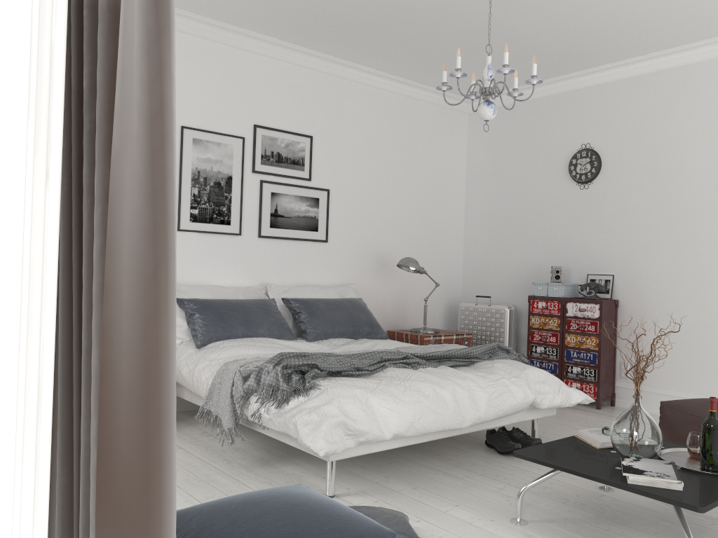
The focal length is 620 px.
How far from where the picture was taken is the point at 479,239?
6712 millimetres

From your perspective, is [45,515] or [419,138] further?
[419,138]

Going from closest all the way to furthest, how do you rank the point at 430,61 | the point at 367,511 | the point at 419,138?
the point at 367,511 → the point at 430,61 → the point at 419,138

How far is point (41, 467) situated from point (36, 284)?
18 centimetres

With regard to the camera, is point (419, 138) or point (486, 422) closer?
point (486, 422)

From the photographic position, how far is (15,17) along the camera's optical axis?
0.53m

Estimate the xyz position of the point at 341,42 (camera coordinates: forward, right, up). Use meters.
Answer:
(5.23, -0.14, 1.91)

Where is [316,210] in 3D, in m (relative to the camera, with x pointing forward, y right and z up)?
(5.60, -0.38, 0.53)

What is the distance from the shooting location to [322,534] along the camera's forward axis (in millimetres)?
1663

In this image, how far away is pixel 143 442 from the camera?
0.72 metres

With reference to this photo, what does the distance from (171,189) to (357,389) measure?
2.46 meters

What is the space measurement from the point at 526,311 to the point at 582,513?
3421 mm

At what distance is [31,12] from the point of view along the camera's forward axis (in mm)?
541

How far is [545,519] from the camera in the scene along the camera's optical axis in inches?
112

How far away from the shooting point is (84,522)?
86 cm

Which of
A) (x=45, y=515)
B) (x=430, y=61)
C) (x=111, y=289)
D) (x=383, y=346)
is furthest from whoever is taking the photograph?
(x=430, y=61)

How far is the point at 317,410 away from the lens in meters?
2.89

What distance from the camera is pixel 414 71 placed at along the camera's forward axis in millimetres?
5908

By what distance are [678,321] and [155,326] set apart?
17.1 feet

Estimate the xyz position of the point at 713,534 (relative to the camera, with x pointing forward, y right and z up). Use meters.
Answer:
(2.74, 1.56, -1.17)

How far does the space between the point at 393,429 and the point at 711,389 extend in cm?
318

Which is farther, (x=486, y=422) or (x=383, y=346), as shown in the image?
(x=383, y=346)

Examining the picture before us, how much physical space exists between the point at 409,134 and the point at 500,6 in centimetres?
202
